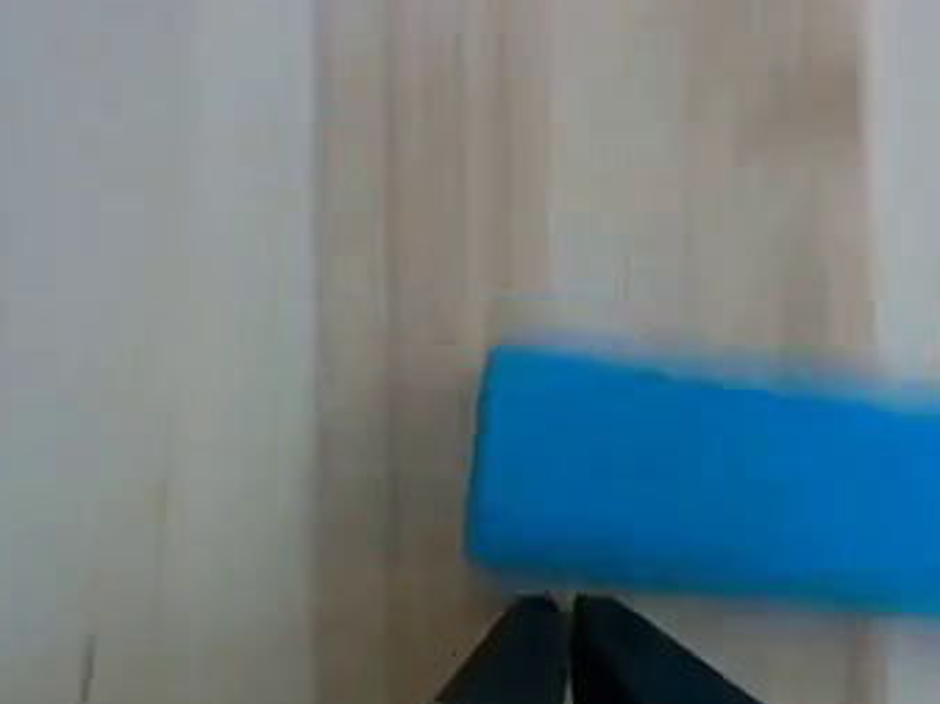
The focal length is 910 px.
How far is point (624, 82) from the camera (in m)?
0.118
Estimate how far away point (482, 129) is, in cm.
11.6
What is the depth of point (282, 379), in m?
0.109
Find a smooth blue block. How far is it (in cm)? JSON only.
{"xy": [799, 488], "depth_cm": 9.8}
